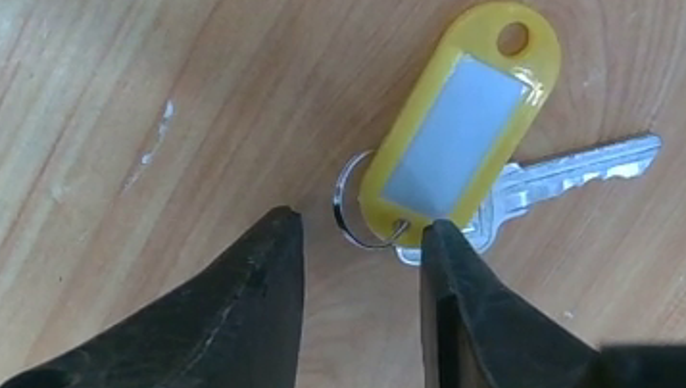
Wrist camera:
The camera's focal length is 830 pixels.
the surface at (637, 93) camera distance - 14.8 centimetres
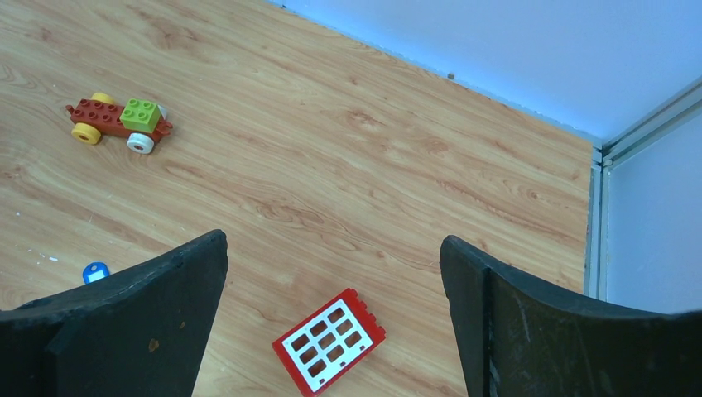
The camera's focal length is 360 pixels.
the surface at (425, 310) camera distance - 41.1 centimetres
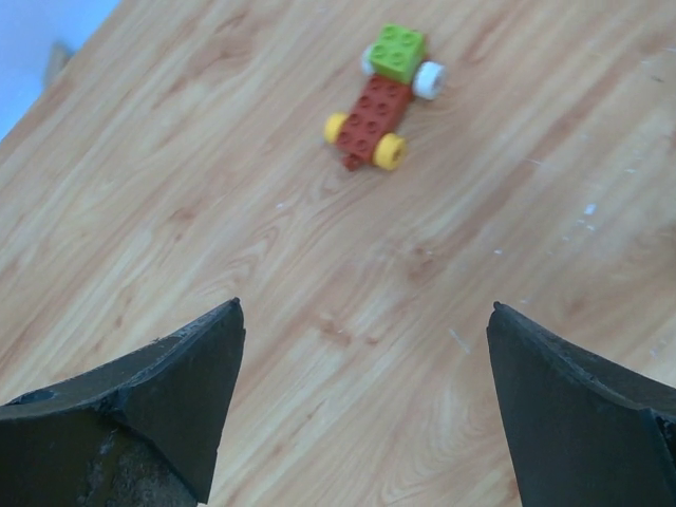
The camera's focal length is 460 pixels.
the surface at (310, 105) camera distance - 40.2 centimetres
